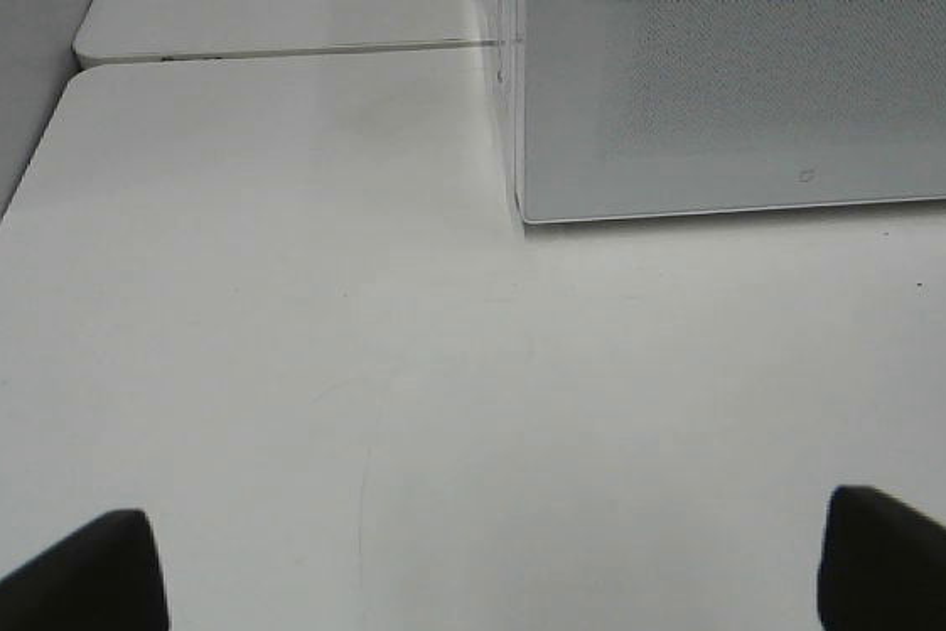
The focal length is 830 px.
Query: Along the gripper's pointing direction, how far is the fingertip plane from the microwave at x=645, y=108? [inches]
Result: 15.2 inches
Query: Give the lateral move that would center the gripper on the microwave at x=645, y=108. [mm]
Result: 90 millimeters right
